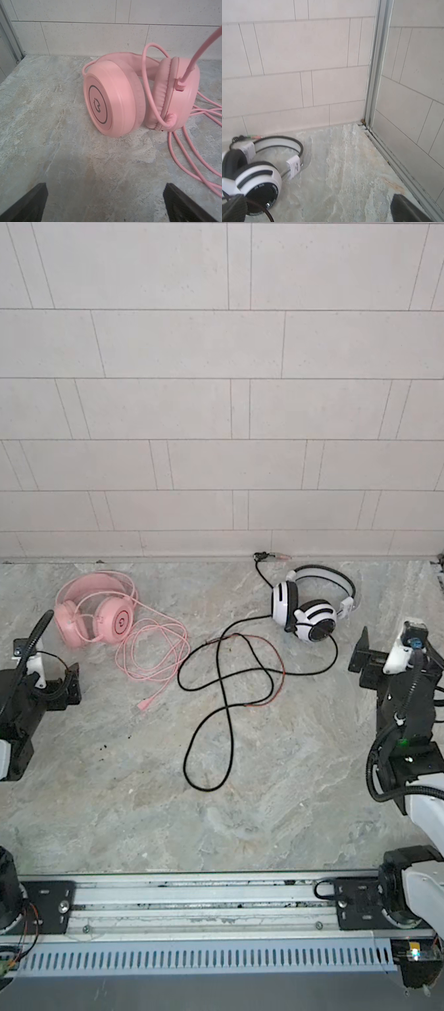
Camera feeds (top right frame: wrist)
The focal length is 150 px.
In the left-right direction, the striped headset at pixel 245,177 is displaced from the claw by 5.0 in left.
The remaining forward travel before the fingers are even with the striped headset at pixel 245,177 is 5.5 in.
